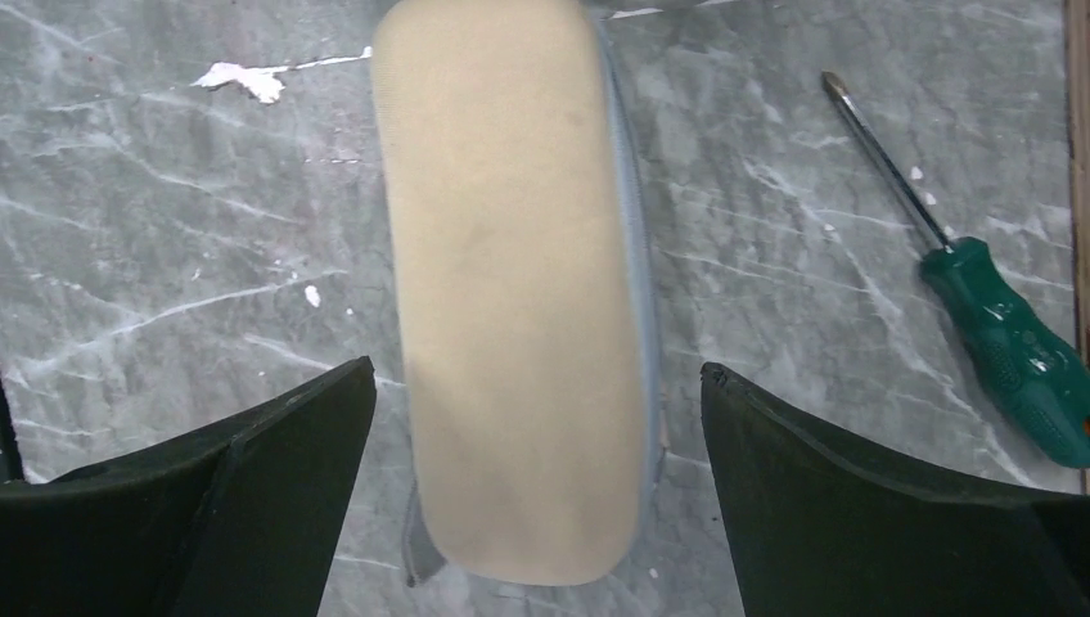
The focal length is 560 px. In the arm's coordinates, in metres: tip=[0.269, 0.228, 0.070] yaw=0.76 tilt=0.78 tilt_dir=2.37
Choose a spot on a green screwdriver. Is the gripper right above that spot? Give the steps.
Green screwdriver: pixel (1004, 328)
Where the gripper would land: (534, 373)
Offset right in the image ≈ 0.154 m
Offset up in the image ≈ 0.008 m
Image right, in the arm's axes = (cos(yaw), sin(yaw)) = (cos(0.76), sin(0.76)) = (0.725, 0.689)
Image up, in the arm's axes = (-sin(yaw), cos(yaw)) = (-0.689, 0.725)
Move = offset right × image right + offset up × image up = 0.154 × (0.725, 0.689) + 0.008 × (-0.689, 0.725) = (0.106, 0.112) m
Target = tip + move = (0.269, 0.228) + (0.106, 0.112) = (0.375, 0.340) m
Length of the move = √(0.106² + 0.112²) = 0.154 m
Lined up (within 0.02 m)? 0.154 ≥ 0.02, so no
